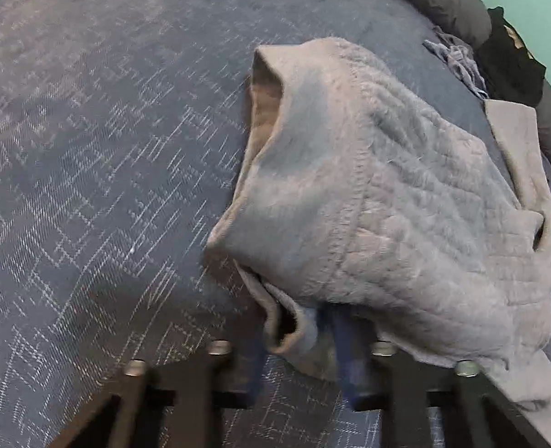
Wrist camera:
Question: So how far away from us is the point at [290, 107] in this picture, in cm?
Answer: 8.7 cm

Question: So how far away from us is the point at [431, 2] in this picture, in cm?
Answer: 44.7 cm

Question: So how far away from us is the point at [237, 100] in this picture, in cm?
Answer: 16.4 cm

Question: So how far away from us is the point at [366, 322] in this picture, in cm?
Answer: 8.6 cm

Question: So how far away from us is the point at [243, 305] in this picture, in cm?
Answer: 12.4 cm

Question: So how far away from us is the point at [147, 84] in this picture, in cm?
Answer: 14.2 cm

